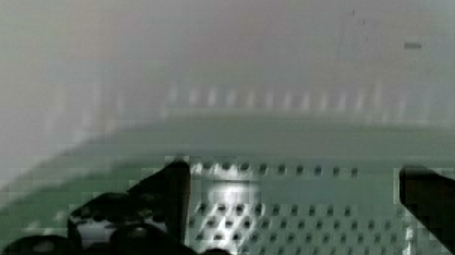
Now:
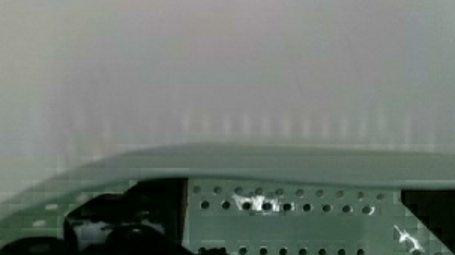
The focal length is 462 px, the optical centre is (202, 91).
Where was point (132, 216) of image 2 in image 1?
on the gripper
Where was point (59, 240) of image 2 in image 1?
on the gripper
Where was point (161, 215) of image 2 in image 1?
on the gripper
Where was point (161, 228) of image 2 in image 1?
on the gripper
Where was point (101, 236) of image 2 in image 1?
on the gripper
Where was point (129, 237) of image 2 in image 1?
on the gripper
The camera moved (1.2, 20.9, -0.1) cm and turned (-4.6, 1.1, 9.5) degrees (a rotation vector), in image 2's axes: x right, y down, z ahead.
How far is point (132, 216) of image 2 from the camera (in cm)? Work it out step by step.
Match in image 1: it moves with the camera, so can't triangulate
Depth ≈ 11.6 cm
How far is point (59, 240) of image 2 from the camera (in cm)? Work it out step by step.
Match in image 1: it moves with the camera, so can't triangulate
Depth ≈ 9.9 cm
